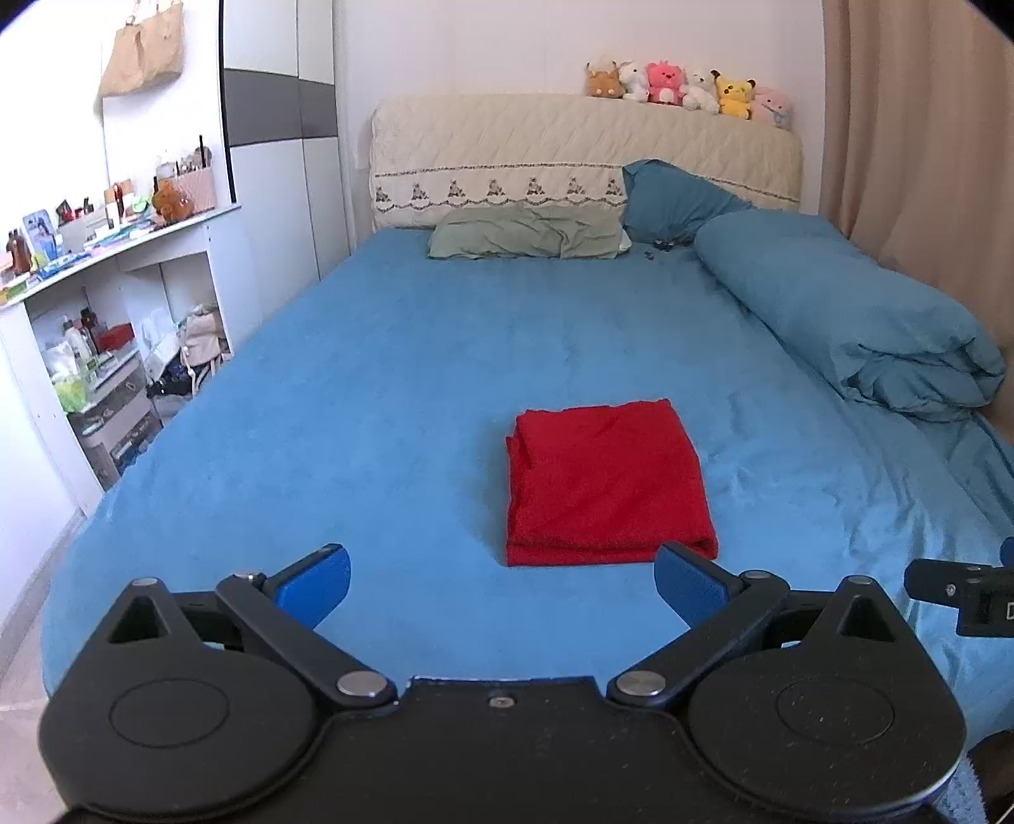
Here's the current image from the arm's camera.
Let me know whether the red cloth at 607,485 exceeds 5 inches in width.

yes

Using depth, how far is the blue bedspread at 360,421 from the grey-green cloth at 515,230? Roughly is fine.

39 inches

camera to the cream headboard distance pls
Roughly is fine.

62 inches

